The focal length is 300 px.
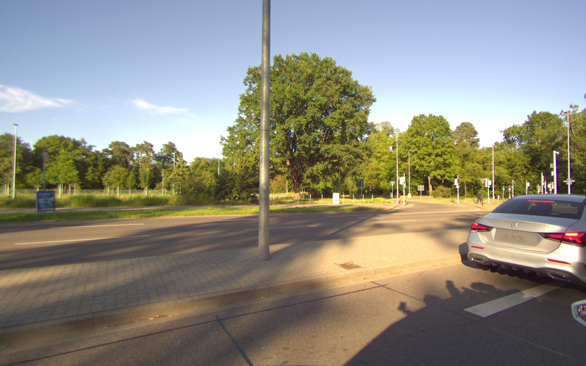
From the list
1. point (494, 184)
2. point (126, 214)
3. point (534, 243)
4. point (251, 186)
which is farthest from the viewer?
point (494, 184)

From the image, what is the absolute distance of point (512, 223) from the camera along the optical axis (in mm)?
4347

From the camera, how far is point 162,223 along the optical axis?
11277 mm

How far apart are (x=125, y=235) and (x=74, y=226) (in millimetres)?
3270

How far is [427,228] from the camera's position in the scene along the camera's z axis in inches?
376

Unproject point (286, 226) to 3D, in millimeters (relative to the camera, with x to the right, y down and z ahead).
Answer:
(-331, 1429, 10855)

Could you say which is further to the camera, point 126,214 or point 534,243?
point 126,214

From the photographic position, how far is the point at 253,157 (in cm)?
2986

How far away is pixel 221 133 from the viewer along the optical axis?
44.1 m

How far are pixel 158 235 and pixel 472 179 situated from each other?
277 ft

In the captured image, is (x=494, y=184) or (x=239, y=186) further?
(x=494, y=184)

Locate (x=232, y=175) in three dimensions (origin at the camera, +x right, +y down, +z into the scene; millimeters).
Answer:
(-5555, -835, 26527)

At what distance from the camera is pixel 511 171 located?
7195cm

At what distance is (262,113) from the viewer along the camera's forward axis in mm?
5511

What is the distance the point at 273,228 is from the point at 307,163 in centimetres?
3783

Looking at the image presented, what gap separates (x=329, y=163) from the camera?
1940 inches

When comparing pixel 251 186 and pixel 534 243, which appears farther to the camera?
pixel 251 186

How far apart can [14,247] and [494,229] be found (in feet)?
31.1

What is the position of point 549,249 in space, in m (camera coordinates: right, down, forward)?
(3.36, 0.82, 3.97)

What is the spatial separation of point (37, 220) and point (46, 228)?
348 cm

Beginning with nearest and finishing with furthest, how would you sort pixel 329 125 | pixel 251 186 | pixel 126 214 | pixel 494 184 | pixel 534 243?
pixel 534 243 < pixel 126 214 < pixel 251 186 < pixel 329 125 < pixel 494 184

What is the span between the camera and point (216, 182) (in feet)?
86.3

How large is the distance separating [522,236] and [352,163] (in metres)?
36.3
